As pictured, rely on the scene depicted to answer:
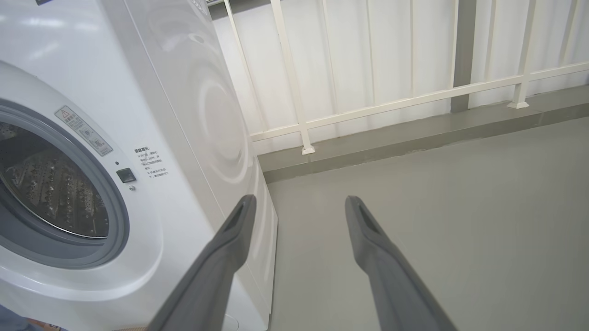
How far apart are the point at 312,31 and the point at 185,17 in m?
0.83

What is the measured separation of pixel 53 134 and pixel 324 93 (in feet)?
3.69

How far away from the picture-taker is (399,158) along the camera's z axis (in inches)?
46.38

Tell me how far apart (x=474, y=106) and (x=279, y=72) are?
1168 mm

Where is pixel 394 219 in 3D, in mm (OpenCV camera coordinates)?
(352, 130, 795)

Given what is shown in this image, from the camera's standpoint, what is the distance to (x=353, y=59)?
115.0cm

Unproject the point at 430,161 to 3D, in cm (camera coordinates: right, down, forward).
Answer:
(65.0, -9.9, 106.9)

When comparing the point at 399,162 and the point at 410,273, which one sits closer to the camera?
the point at 410,273

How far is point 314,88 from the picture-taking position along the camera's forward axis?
1214mm

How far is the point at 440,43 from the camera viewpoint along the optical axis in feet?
3.66

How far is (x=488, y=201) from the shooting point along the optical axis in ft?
2.47

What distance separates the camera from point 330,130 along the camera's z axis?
4.505 feet

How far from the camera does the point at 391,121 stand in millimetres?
1353

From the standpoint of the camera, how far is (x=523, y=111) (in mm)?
1127

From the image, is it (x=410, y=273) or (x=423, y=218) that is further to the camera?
(x=423, y=218)

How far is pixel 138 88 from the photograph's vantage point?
0.28 m

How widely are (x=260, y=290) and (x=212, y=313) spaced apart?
530mm

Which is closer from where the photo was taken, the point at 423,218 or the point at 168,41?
the point at 168,41

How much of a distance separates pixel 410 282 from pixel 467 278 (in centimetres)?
65.7

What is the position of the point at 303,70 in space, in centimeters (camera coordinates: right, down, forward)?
(5.0, -58.0, 117.1)

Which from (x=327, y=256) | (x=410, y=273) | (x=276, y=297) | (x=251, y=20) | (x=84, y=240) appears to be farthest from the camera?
(x=251, y=20)

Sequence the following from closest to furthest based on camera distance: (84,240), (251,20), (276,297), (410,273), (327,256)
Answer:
(410,273)
(84,240)
(276,297)
(327,256)
(251,20)

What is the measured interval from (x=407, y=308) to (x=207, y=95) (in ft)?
1.68
